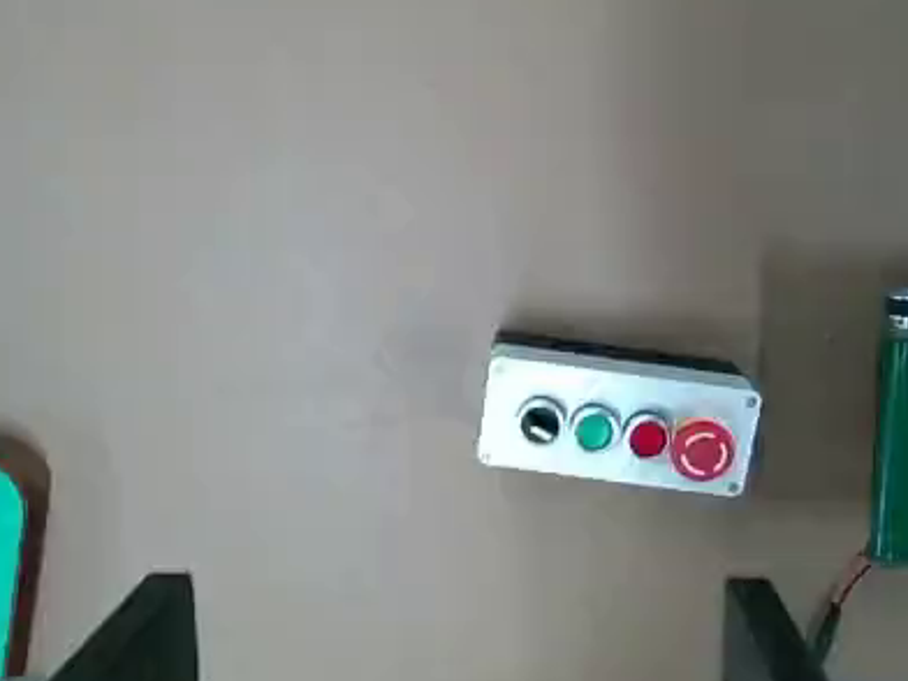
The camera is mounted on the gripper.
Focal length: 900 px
To blur out the red button located at <703, 443> for privacy, which half of the image should I blur, right or left?
Right.
If this photo were printed on thin paper and viewed from the front, which side would the red button located at <703, 443> be on, right or left?
Right.
